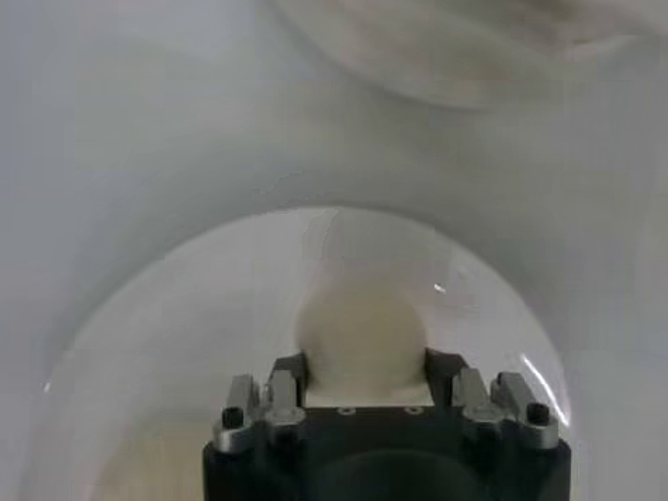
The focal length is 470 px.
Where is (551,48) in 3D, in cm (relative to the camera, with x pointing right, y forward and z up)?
(14.5, 30.3, 13.4)

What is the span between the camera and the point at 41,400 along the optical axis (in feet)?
0.812

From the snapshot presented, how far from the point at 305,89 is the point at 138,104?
0.094m

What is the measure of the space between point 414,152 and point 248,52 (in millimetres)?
114

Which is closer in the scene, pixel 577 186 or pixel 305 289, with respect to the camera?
pixel 305 289

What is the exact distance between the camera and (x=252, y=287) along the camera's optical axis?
25.5 cm

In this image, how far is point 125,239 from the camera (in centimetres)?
25.7

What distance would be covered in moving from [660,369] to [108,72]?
0.404 metres

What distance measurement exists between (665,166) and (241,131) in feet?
0.964

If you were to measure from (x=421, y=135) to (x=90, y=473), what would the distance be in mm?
265

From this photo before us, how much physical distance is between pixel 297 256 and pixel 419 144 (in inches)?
4.19

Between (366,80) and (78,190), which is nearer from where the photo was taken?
(78,190)

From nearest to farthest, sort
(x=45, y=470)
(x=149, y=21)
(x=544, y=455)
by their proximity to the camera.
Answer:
(x=544, y=455) < (x=45, y=470) < (x=149, y=21)

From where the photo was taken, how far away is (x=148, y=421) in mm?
251

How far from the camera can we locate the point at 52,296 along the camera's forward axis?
9.84 inches

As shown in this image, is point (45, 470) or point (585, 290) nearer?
point (45, 470)

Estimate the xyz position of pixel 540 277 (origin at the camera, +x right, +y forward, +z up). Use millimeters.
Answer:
(137, 302, -18)

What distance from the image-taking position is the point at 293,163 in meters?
0.274

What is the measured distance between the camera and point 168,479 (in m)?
0.252

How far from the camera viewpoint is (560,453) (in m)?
0.145

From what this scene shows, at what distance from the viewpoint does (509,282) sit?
0.298 metres

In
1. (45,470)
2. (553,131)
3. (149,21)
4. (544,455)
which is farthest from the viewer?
(553,131)

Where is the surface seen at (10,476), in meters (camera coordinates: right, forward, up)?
(-0.170, 0.245, -0.119)
